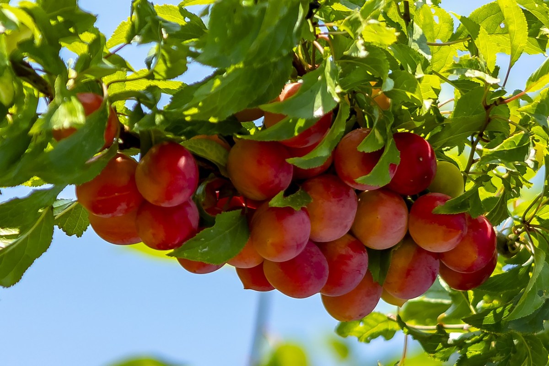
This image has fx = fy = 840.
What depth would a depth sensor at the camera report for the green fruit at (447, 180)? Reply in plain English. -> The camera is 0.432 meters from the green fruit at (447, 180).
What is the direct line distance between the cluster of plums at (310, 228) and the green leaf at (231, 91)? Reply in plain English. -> roughly 0.084 meters
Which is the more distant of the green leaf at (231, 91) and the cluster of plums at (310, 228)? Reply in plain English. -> I think the cluster of plums.
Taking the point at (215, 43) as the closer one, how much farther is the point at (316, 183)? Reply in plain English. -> Depth difference is 0.074 meters.
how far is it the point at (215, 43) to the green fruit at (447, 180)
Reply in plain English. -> Roughly 0.167 meters.
